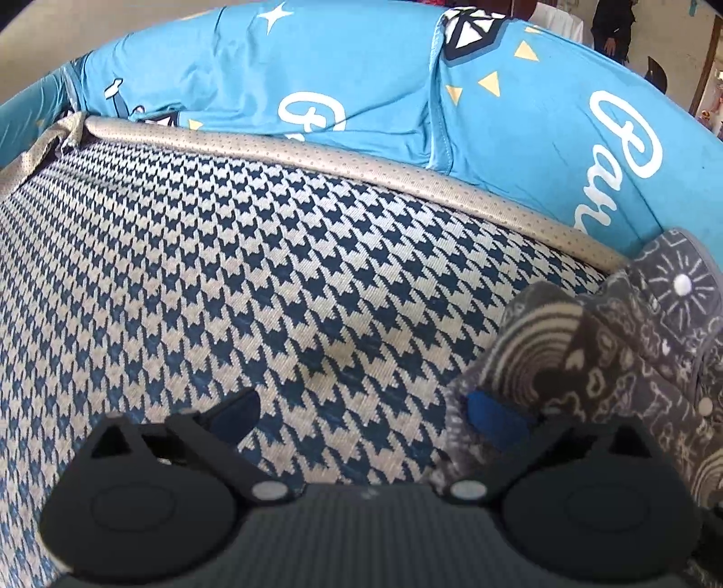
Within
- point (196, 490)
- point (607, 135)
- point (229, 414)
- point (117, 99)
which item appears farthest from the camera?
point (117, 99)

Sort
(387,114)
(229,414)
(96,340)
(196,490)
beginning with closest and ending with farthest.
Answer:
(196,490) → (229,414) → (96,340) → (387,114)

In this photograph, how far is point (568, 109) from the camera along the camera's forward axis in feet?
0.675

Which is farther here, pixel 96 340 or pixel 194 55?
pixel 194 55

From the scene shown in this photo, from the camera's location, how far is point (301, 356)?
7.27 inches

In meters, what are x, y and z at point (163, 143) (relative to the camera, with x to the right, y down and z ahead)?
(-0.254, -0.209, 0.322)

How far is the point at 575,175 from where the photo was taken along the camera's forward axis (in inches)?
9.19

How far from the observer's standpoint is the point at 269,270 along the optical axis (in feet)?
0.714

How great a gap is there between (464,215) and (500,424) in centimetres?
20.0

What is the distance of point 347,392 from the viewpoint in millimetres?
175

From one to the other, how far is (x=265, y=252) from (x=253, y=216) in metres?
0.044

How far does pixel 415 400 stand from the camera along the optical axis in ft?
0.570

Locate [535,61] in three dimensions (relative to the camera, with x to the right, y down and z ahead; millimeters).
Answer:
(139, -208, 197)

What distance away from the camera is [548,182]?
0.811 ft

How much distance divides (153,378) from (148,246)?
4.84 inches

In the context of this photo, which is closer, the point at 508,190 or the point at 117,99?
the point at 508,190

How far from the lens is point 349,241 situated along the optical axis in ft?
0.775

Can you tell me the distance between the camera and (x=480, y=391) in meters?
0.122

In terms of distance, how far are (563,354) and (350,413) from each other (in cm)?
11.1

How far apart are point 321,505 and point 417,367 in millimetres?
133

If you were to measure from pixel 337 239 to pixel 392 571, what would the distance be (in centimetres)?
21.8

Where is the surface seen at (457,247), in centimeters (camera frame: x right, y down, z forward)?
(6.5, -4.7, 23.8)
